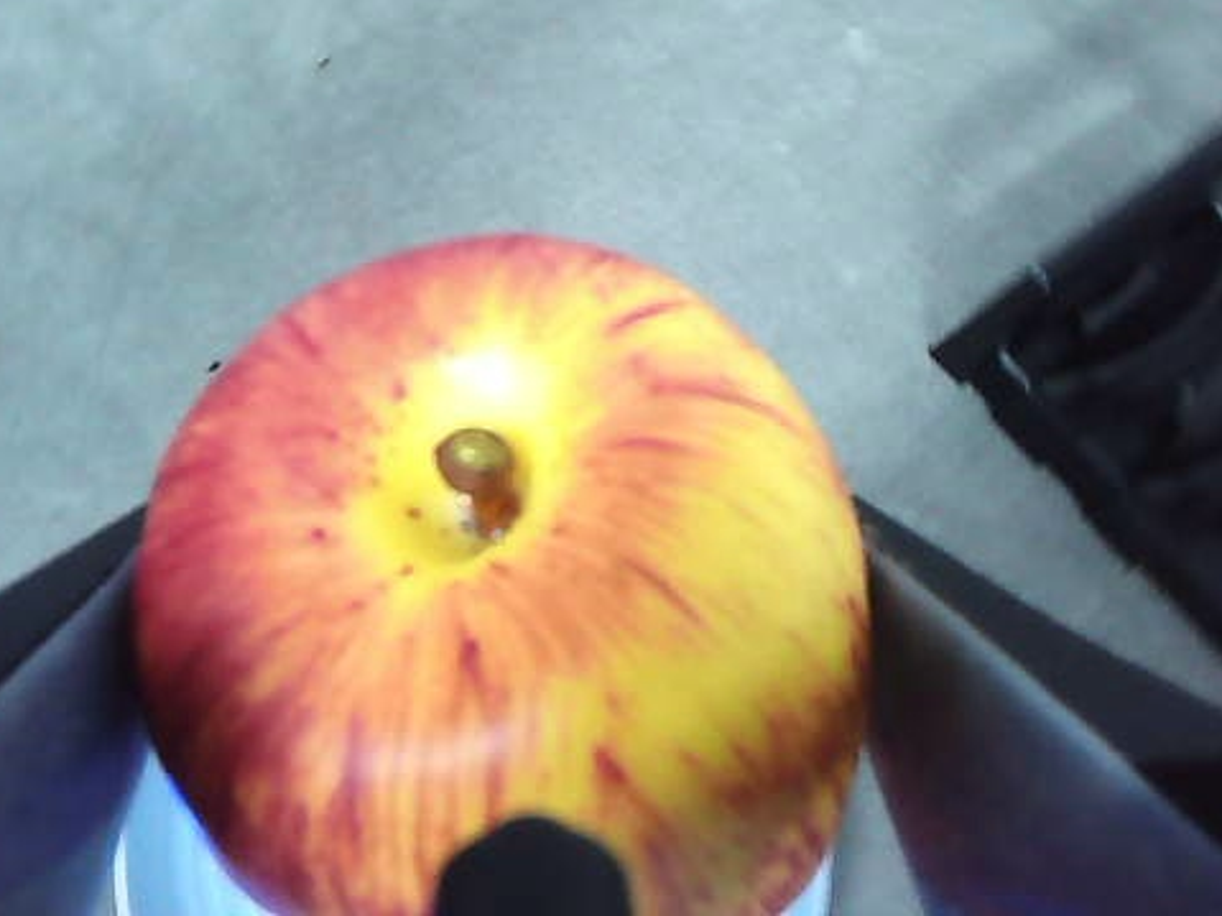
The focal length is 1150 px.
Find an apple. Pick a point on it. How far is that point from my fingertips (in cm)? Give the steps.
Where the fingertips would meet: pixel (514, 522), depth: about 13.4 cm
Apple: pixel (503, 570), depth: about 8.9 cm
Ahead = object depth - fingertip depth = 8.9 - 13.4 = -4.5 cm
Right of the fingertips: about -0.1 cm
Down from the fingertips: about -0.5 cm
Distance = sqrt(ahead^2 + right^2 + down^2) = sqrt((-4.5)^2 + (-0.1)^2 + (-0.5)^2) = 4.5 cm
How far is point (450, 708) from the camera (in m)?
0.083
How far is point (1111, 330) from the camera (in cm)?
37.7
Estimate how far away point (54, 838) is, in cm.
9.7
